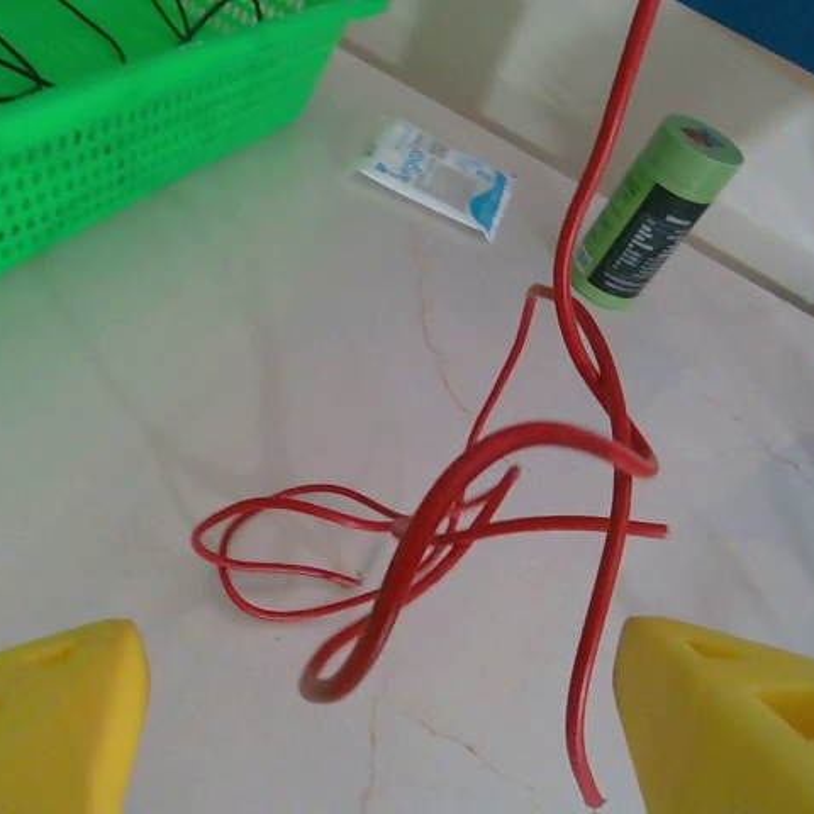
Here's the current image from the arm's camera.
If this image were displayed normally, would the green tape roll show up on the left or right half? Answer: Right.
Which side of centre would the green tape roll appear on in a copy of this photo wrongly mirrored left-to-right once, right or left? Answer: Left.
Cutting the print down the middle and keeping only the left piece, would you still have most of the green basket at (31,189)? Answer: Yes.
